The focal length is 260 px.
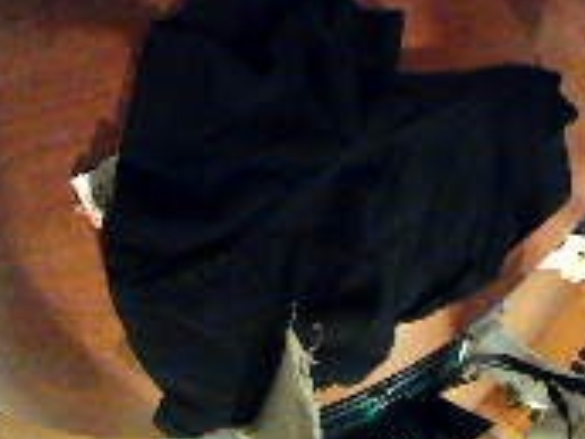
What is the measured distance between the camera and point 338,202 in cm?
15.9

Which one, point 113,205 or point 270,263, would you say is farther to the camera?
point 270,263

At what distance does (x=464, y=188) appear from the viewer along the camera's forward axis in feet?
0.654

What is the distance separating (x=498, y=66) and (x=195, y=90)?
285mm

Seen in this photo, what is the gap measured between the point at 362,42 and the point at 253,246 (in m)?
0.147

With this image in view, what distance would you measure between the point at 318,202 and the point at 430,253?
12.5 cm

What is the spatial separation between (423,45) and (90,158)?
10.03 inches

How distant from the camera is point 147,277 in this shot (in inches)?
5.20

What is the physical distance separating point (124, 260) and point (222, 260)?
0.054 meters

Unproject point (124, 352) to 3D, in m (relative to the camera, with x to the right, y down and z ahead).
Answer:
(-0.143, 0.120, 0.191)

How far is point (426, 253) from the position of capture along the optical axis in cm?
20.9

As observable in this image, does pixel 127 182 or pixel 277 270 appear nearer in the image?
pixel 127 182

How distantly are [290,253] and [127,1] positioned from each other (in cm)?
18.5

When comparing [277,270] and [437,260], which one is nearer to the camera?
[277,270]

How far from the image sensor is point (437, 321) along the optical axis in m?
0.292

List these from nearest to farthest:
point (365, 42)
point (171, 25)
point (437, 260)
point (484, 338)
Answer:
point (171, 25)
point (365, 42)
point (437, 260)
point (484, 338)

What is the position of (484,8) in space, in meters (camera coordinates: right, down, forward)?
(0.195, -0.203, 0.156)

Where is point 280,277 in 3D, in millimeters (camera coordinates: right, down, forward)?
(-7, 36, 160)

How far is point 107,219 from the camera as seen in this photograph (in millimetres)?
122

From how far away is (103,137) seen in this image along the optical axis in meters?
0.131

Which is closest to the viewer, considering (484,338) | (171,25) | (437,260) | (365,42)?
(171,25)

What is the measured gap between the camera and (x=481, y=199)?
0.211 m

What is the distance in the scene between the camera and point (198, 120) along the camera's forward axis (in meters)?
0.125
